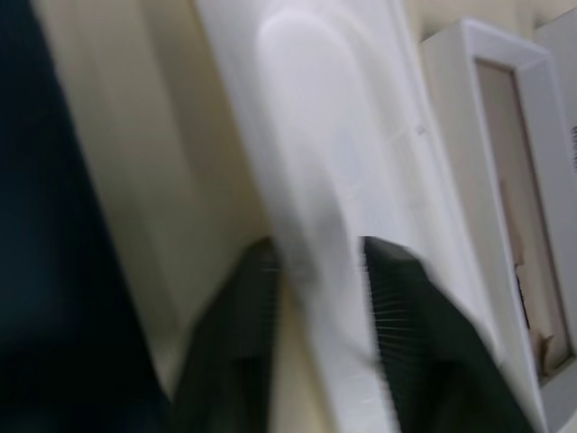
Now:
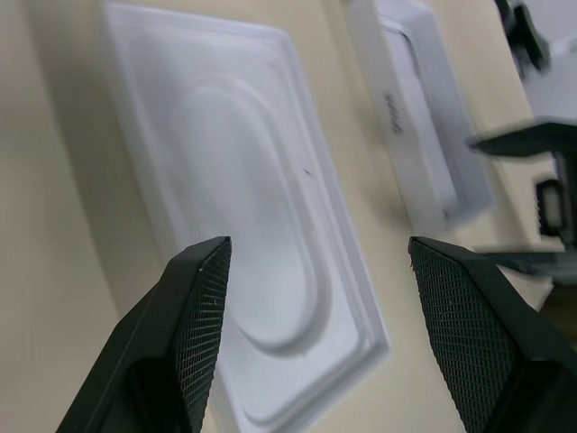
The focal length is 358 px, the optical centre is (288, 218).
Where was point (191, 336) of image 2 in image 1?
on the gripper
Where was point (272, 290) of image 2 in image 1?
hidden
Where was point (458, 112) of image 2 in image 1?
out of view
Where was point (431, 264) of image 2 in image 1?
on the gripper
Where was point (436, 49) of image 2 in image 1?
out of view
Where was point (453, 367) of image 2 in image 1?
on the gripper
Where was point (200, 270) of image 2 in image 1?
on the gripper
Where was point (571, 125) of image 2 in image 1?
out of view
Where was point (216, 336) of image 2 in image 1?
on the gripper
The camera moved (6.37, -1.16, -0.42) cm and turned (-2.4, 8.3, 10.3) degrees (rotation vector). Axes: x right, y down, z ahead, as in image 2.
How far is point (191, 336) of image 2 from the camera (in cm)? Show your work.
Match in image 1: it moves with the camera, so can't triangulate
Estimated depth ≈ 6.8 cm
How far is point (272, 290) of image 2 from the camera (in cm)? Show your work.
Match in image 1: hidden, so can't triangulate
Estimated depth ≈ 16.4 cm
